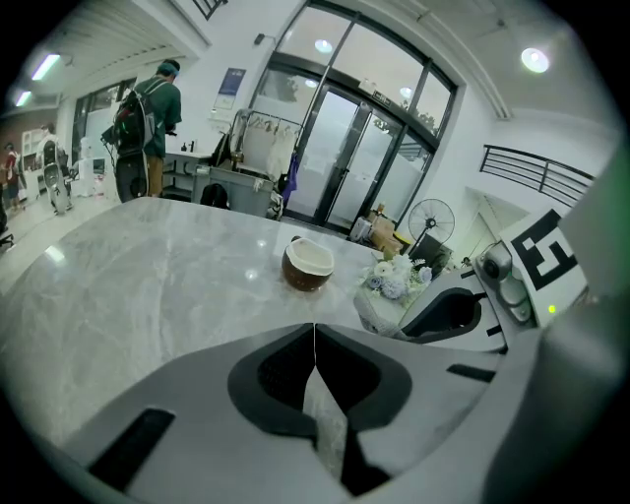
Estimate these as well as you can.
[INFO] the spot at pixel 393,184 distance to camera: 2.6 metres
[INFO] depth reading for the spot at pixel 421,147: 2.3 metres
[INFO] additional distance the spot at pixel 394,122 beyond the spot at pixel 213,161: 0.4 metres
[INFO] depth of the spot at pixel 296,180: 2.4 metres
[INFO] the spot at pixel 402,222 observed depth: 2.9 metres
